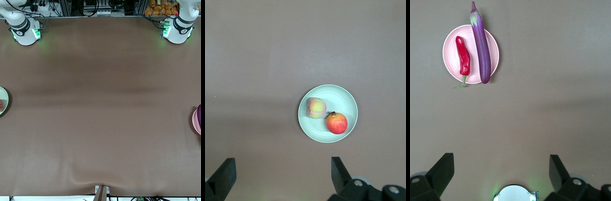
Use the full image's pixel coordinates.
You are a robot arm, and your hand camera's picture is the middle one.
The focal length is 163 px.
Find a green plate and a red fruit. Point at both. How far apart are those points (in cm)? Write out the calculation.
Green plate: at (340, 98), depth ≈ 62.9 cm
Red fruit: at (336, 123), depth ≈ 57.9 cm
Gap in the image plane ≈ 9.1 cm
Depth gap = 62.9 - 57.9 = 5.0 cm
Distance = sqrt(gap in the image plane^2 + depth gap^2) = sqrt(9.1^2 + 5.0^2) = 10.4 cm
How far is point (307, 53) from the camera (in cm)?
61.1
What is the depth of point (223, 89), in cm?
63.7
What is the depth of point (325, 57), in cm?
61.2
